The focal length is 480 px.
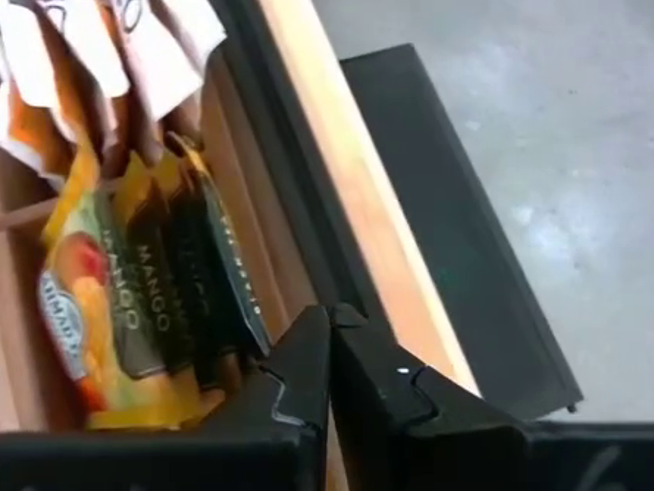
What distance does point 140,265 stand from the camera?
0.367 ft

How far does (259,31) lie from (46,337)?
0.128m

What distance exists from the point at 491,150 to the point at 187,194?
3.400ft

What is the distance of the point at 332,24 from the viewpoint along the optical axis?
43.28 inches

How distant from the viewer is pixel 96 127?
0.388 feet

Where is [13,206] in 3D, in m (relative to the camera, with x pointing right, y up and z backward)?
(-0.093, 0.012, -0.135)

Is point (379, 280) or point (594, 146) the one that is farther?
point (594, 146)

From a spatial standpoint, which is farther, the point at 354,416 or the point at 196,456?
the point at 354,416

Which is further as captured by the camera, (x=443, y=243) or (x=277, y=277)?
(x=443, y=243)

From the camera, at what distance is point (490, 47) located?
111.5cm

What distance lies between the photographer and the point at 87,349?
0.114 meters

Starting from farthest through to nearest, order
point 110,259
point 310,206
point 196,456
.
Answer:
point 310,206 → point 110,259 → point 196,456

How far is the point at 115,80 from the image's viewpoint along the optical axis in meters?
0.114

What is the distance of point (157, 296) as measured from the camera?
0.364 ft

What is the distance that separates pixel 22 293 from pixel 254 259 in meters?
0.076

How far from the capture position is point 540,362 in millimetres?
500

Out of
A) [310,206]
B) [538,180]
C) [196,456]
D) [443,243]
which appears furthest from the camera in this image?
[538,180]

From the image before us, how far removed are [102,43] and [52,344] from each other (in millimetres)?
85

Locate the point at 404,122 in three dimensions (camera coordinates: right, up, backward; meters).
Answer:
(0.087, 0.138, -0.549)

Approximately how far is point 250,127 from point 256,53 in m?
0.027

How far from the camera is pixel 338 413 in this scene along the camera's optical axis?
3.56 inches

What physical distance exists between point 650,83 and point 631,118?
0.329 feet

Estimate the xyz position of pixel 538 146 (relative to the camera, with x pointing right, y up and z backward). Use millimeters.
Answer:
(455, 214, -1069)
